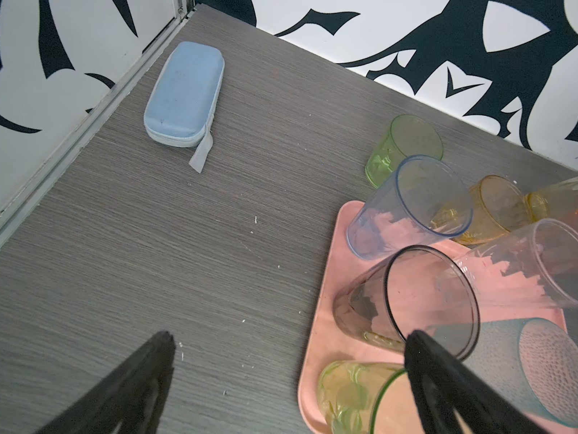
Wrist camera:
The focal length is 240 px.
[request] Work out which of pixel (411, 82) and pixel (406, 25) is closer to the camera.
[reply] pixel (406, 25)
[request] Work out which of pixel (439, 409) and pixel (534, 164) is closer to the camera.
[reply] pixel (439, 409)
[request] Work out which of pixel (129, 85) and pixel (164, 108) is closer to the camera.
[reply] pixel (164, 108)
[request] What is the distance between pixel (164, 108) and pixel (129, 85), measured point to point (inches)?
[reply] 6.5 inches
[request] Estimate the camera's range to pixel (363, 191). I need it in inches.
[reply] 15.6 inches
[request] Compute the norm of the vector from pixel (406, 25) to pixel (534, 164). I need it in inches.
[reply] 15.8 inches
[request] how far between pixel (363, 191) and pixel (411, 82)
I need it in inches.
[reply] 12.2 inches
